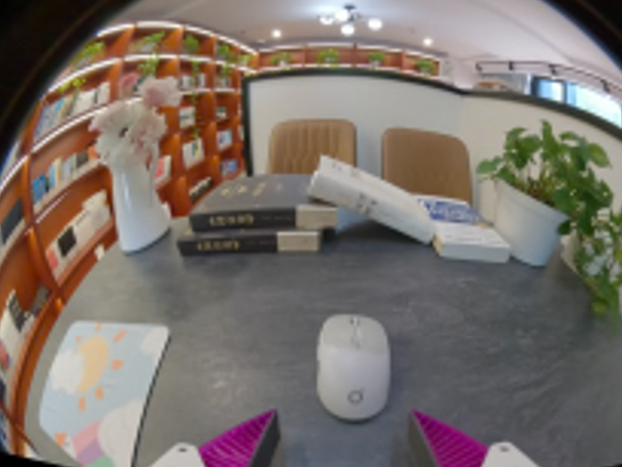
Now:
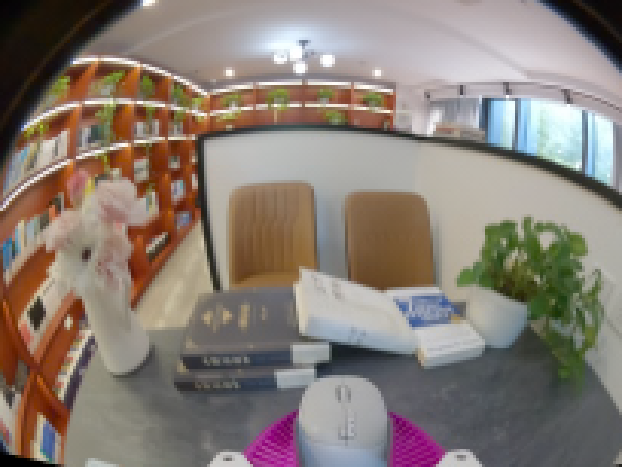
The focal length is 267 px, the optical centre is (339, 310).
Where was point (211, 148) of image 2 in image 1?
[256, 88]
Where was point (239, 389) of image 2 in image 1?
[238, 249]
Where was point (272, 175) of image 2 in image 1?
[316, 113]
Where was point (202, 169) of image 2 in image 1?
[247, 108]
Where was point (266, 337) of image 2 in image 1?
[274, 200]
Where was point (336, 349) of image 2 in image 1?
[349, 231]
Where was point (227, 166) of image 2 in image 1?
[271, 104]
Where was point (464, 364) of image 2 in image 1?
[488, 265]
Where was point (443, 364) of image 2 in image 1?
[463, 259]
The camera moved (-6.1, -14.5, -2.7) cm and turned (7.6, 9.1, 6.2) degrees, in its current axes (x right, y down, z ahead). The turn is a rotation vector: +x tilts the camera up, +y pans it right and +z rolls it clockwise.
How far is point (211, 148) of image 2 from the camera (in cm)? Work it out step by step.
Match in image 1: (256, 88)
Lens distortion: too large to triangulate
Depth by eye ≈ 101.0 cm
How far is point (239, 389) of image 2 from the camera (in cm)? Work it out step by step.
Match in image 1: (238, 249)
Lens distortion: too large to triangulate
Depth by eye ≈ 38.7 cm
